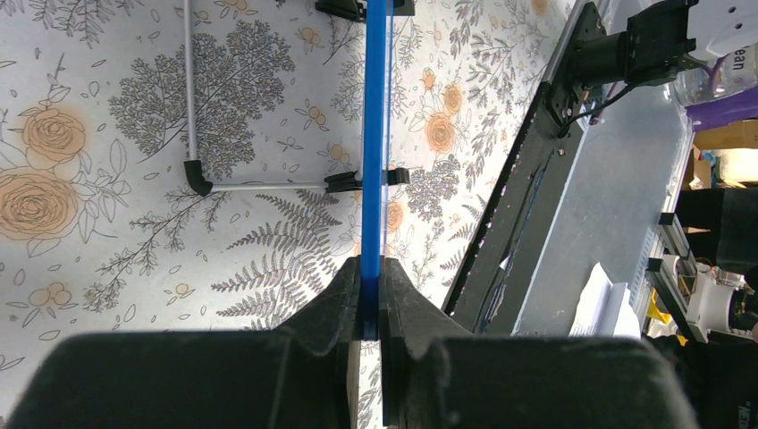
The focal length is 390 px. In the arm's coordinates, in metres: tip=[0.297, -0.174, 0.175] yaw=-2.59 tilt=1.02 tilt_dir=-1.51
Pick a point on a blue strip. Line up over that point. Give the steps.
Blue strip: at (374, 96)
Where the gripper would land: (241, 240)
Offset right in the image ≈ -0.023 m, after correcting for the viewing angle (in raw pixels, the point is right of the landing spot)
Offset up in the image ≈ 0.055 m
Image right, in the arm's axes = (cos(yaw), sin(yaw)) = (cos(-2.59), sin(-2.59)) = (-0.852, -0.524)
Image up, in the arm's axes = (-sin(yaw), cos(yaw)) = (0.524, -0.852)
Move = offset right × image right + offset up × image up = -0.023 × (-0.852, -0.524) + 0.055 × (0.524, -0.852) = (0.048, -0.035) m
Target = tip + move = (0.297, -0.174) + (0.048, -0.035) = (0.345, -0.209) m
Distance to move = √(0.048² + (-0.035)²) = 0.059 m
Lined up before the move (within 0.02 m)? 0.059 ≥ 0.02, so no
